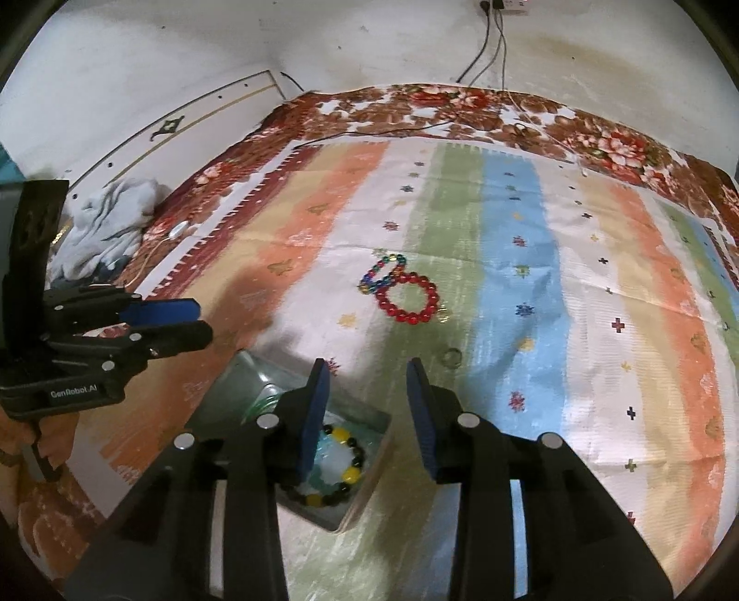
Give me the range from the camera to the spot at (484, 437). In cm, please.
6.8

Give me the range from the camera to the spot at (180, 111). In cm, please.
64.9

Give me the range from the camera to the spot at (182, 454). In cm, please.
5.6

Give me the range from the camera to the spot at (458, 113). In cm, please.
71.8

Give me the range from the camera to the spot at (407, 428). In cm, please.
23.0

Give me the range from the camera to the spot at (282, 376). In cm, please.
22.0

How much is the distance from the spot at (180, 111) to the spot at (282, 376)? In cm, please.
101.2

